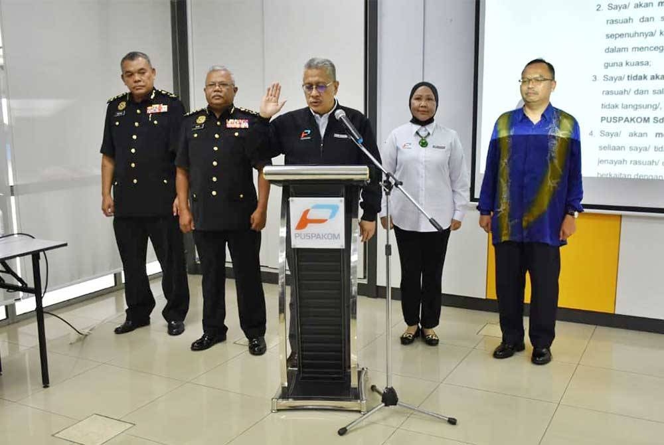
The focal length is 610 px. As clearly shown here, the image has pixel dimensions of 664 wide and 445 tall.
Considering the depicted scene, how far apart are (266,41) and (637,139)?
2905 mm

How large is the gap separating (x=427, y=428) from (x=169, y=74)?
3.98 metres

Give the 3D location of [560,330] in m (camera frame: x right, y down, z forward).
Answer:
(1.52, 0.72, 4.04)

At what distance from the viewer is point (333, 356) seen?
2.90 metres

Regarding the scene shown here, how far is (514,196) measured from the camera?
332 cm

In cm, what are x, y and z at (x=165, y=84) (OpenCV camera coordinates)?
(-147, -122, 537)

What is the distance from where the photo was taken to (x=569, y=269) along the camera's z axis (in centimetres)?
416

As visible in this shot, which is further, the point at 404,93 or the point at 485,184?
the point at 404,93

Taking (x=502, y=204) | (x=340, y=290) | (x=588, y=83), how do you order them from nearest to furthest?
(x=340, y=290), (x=502, y=204), (x=588, y=83)

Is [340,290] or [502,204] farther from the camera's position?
[502,204]

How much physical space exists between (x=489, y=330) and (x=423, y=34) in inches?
83.8

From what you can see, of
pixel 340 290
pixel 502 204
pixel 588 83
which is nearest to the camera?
pixel 340 290

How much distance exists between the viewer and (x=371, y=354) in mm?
3625

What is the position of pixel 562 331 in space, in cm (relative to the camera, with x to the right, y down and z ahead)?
(152, 72, 403)

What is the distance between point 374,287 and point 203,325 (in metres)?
1.60

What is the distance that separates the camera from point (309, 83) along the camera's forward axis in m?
2.84

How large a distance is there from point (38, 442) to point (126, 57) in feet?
7.42

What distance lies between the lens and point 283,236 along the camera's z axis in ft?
8.99

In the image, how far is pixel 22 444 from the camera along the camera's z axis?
2.62 metres

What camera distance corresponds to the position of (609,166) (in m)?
3.95

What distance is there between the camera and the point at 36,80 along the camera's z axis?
167 inches

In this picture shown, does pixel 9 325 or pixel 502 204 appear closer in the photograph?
pixel 502 204

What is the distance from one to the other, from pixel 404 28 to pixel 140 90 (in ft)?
6.37
